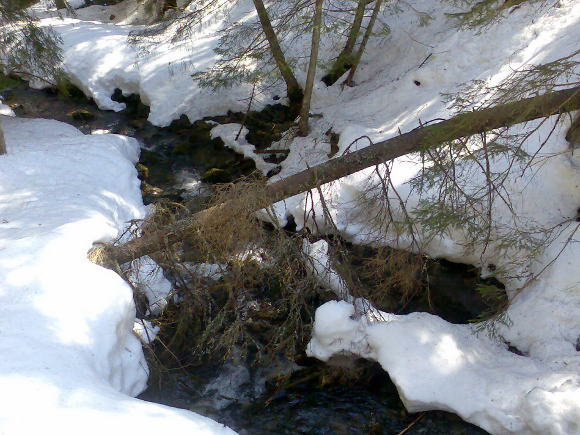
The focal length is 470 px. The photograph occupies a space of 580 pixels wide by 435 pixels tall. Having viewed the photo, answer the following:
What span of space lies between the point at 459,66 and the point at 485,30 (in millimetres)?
1100

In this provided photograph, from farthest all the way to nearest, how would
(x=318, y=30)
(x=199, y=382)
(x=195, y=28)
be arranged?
(x=195, y=28), (x=318, y=30), (x=199, y=382)

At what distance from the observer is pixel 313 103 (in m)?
10.2

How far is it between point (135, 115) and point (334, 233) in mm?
6786

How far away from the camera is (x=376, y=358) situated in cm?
527

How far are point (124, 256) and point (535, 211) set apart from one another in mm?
5190

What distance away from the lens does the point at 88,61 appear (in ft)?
37.8

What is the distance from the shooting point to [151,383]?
17.0 feet

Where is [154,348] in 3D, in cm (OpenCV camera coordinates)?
(-161, 156, 565)

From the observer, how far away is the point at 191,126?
1056 cm

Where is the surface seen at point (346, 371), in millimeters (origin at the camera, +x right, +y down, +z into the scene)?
(645, 1743, 5351)

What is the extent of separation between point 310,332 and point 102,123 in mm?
7648

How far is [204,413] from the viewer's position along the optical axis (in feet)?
16.5

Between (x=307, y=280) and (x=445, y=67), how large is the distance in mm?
5393

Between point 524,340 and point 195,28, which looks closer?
point 524,340

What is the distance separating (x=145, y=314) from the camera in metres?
5.87

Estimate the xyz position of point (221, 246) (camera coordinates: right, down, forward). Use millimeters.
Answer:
(-824, 349, 5692)

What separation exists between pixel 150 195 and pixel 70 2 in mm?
12966

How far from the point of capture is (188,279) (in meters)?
6.16

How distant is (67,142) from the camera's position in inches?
353

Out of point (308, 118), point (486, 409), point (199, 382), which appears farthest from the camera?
point (308, 118)

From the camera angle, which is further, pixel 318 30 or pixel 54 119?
pixel 54 119

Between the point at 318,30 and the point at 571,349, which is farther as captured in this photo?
the point at 318,30
